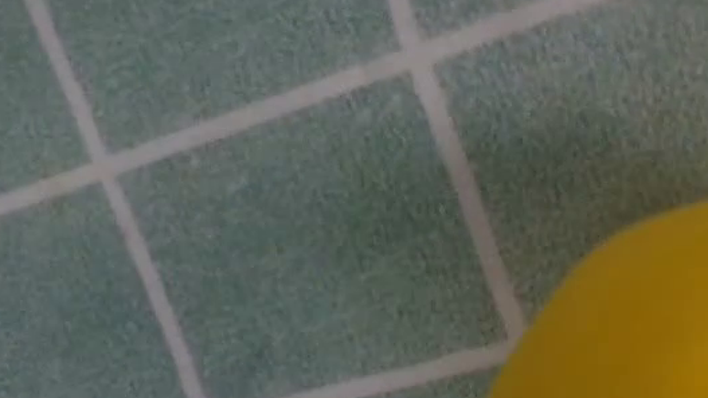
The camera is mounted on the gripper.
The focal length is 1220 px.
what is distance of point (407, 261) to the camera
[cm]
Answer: about 15.9 centimeters
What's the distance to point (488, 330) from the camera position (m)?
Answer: about 0.158 meters
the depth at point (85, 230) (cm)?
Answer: about 17.3 centimeters
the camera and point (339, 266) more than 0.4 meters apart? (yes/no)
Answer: no
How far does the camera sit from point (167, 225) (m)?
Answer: about 0.169 meters
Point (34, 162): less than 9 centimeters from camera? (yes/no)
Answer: no
